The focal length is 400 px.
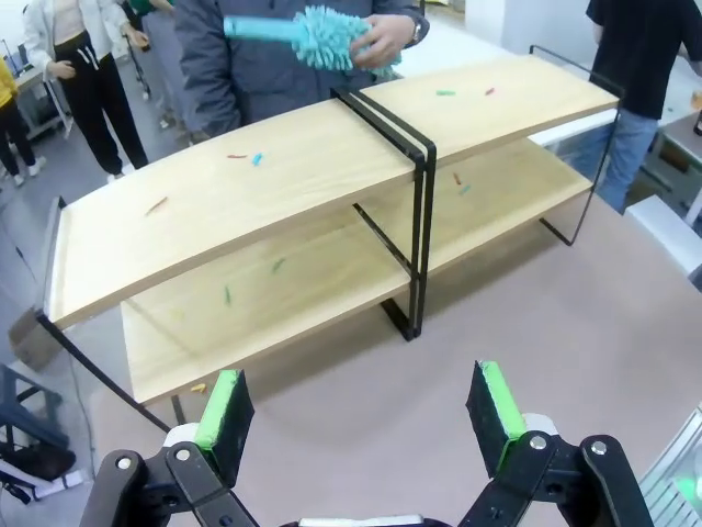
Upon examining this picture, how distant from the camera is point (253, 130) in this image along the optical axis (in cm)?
47.0

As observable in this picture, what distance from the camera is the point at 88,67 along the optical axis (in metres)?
1.70

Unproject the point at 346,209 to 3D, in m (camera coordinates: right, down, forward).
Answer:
(-0.008, -0.098, 0.642)

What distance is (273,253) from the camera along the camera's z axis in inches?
23.10

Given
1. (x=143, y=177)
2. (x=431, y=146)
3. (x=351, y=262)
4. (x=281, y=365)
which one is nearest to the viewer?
(x=431, y=146)

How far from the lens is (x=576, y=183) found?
632 mm

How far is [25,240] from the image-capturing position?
2.09 m

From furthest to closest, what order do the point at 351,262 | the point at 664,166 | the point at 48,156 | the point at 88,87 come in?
1. the point at 48,156
2. the point at 664,166
3. the point at 88,87
4. the point at 351,262

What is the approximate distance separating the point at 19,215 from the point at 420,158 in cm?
328.8

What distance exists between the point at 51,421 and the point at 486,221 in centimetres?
180.4

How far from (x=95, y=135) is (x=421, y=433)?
240.9 cm

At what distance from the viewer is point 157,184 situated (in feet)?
1.37

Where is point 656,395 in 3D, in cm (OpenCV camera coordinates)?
(53.4, 22.1, 52.3)

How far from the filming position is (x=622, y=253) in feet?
2.39

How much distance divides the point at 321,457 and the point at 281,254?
0.31 metres

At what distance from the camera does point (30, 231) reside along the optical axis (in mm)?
2148

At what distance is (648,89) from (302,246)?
1.27m

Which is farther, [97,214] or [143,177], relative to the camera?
[143,177]

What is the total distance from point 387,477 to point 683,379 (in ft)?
1.88

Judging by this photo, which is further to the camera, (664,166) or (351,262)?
(664,166)

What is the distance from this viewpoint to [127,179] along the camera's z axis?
43.5 cm

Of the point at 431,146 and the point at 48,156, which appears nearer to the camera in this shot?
the point at 431,146

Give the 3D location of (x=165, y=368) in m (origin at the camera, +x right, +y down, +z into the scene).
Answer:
(-0.243, 0.129, 0.471)
